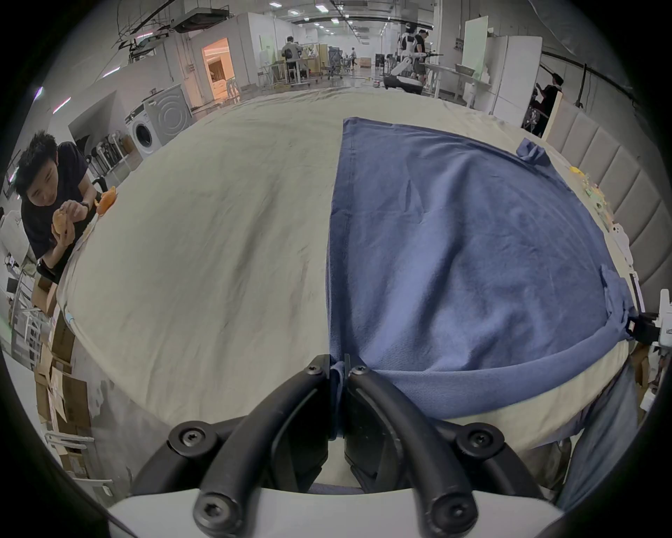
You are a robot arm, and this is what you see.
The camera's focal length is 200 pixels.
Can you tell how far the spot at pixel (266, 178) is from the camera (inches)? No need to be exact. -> 9 in
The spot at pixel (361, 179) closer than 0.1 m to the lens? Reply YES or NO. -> NO
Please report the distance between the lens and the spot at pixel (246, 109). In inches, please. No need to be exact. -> 21 in
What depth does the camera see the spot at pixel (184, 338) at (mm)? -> 136 mm
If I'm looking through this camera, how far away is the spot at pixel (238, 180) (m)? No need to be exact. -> 0.24 m
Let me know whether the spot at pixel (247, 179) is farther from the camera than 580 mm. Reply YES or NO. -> NO
